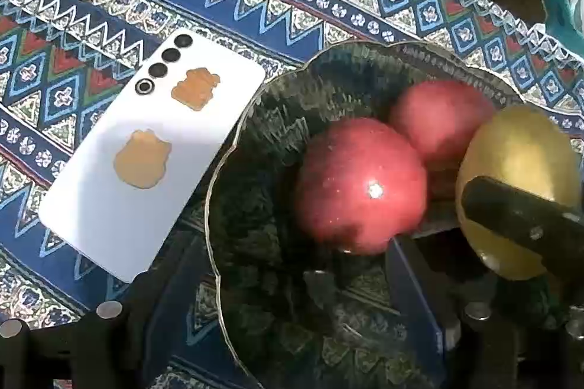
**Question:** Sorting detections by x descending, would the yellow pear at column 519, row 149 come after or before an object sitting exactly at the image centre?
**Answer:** before

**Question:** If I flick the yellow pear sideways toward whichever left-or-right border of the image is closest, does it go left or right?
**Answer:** right

